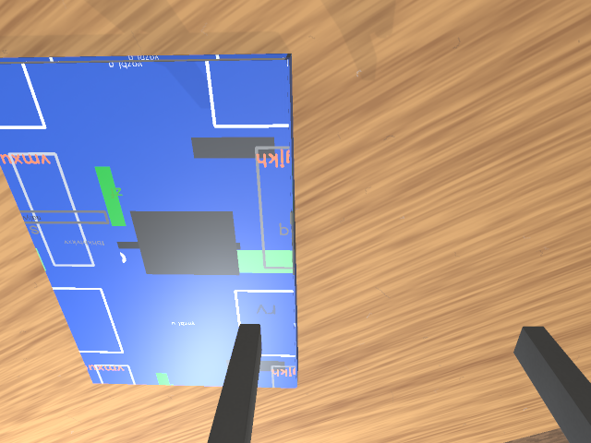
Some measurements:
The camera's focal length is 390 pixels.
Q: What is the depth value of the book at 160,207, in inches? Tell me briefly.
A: The depth of the book at 160,207 is 8.8 inches.
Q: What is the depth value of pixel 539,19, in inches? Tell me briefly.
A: The depth of pixel 539,19 is 7.5 inches.
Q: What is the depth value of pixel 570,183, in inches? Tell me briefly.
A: The depth of pixel 570,183 is 9.1 inches.
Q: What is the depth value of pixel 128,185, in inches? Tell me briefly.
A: The depth of pixel 128,185 is 8.6 inches.
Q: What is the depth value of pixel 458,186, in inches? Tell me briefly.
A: The depth of pixel 458,186 is 9.3 inches.
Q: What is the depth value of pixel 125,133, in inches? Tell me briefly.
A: The depth of pixel 125,133 is 8.0 inches.
